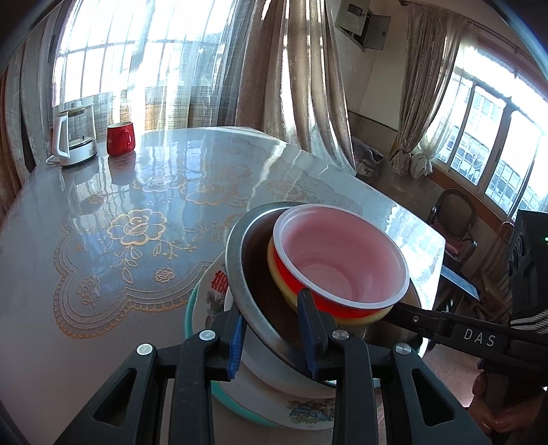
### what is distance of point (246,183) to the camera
41 centimeters

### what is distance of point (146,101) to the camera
72 centimeters

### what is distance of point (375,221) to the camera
41 centimeters

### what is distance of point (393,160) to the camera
174 centimeters

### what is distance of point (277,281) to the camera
13 centimeters

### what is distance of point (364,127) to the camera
203 centimeters

